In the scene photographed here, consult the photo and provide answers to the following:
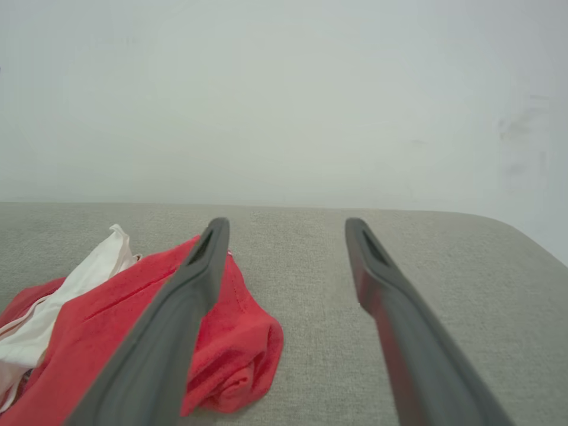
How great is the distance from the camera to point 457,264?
332 millimetres

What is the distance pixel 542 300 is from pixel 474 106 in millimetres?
395

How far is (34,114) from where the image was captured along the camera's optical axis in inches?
23.09

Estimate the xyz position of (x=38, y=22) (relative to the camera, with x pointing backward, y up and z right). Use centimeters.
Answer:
(-50.9, 35.6, -46.0)

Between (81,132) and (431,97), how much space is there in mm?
708

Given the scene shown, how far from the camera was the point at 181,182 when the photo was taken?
0.635 m

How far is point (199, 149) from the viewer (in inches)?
23.61

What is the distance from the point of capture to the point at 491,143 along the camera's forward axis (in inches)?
22.18

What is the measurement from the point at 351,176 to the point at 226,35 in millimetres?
355

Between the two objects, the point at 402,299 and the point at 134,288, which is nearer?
the point at 402,299

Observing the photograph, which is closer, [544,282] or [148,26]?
[544,282]

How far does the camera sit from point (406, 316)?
0.228 feet

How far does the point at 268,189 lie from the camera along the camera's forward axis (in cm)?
62.9

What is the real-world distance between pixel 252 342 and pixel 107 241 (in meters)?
0.148

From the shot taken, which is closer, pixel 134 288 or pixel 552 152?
pixel 134 288

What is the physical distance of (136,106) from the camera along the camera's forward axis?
1.864 ft

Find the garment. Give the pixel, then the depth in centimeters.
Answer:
(83, 338), 16.1 centimeters

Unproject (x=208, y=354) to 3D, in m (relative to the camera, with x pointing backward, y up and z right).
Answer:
(-0.169, -0.083, -0.044)
